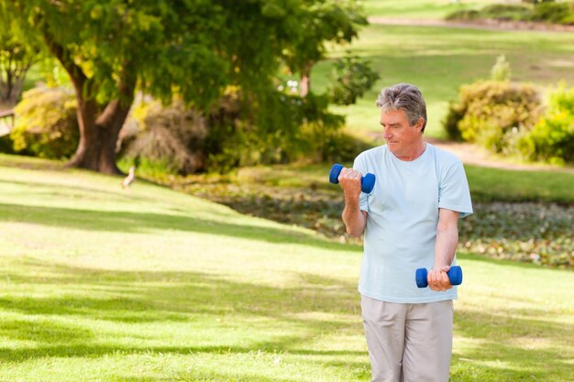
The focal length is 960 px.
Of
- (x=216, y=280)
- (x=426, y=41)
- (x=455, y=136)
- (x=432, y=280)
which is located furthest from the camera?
(x=426, y=41)

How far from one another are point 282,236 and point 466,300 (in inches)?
227

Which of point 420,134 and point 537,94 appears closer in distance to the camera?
point 420,134

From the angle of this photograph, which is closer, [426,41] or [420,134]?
[420,134]

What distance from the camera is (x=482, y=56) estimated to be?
180 feet

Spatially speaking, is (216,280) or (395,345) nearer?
(395,345)

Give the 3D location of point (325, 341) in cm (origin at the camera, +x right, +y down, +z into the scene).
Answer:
(32, 126, 804)

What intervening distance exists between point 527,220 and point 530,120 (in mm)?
11065

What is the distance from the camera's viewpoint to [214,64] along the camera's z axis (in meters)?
21.6

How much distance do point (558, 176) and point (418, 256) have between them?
951 inches

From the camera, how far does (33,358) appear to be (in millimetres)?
6695

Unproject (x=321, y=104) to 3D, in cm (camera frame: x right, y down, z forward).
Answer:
(97, -243, 2706)

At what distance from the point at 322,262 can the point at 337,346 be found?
5290 mm

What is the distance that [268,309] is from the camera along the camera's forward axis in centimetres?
924

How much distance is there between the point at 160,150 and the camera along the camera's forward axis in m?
29.3

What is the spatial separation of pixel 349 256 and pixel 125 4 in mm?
9669

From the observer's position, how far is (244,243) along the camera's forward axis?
14.3 meters

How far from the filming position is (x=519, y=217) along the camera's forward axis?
878 inches

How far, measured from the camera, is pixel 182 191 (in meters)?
25.8

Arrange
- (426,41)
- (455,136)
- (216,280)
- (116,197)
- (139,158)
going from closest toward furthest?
(216,280)
(116,197)
(139,158)
(455,136)
(426,41)

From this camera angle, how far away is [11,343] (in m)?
6.96

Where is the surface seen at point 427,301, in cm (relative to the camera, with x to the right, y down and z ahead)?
(65, 52, 446)

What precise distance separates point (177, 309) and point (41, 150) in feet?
73.2
